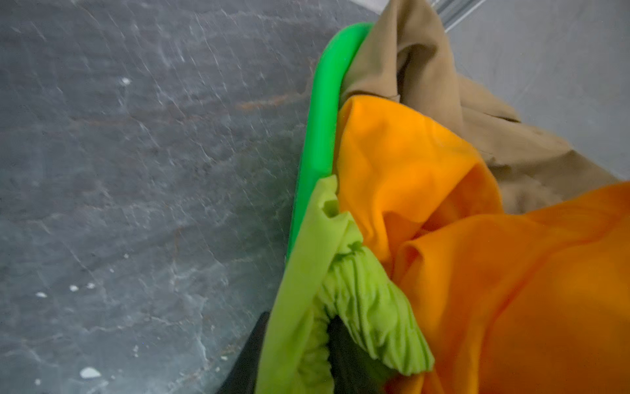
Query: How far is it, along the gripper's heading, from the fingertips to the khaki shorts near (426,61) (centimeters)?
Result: Still 12.4 cm.
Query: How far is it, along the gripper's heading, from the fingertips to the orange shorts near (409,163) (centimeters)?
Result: Still 5.6 cm.
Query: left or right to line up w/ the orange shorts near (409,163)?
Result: Pretty sure it's right.
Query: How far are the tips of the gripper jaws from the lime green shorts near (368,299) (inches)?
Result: Distance is 1.3 in.
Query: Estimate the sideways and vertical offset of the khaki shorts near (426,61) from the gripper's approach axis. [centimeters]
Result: Move the gripper 9.4 cm right and 9.8 cm up.
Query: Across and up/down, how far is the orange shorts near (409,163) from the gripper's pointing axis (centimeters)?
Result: Go 6.2 cm right and 4.8 cm up.
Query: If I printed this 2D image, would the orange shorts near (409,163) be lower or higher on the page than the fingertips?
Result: In the 2D image, the orange shorts near (409,163) appears higher than the fingertips.
